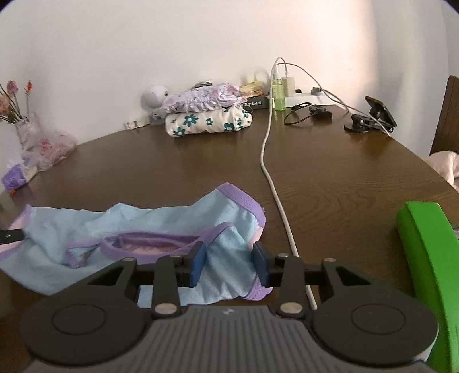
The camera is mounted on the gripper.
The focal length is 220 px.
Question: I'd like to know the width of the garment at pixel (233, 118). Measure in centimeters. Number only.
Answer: 4.4

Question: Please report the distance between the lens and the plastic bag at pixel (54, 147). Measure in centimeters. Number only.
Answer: 59.7

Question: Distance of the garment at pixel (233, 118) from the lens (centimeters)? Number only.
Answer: 41.1

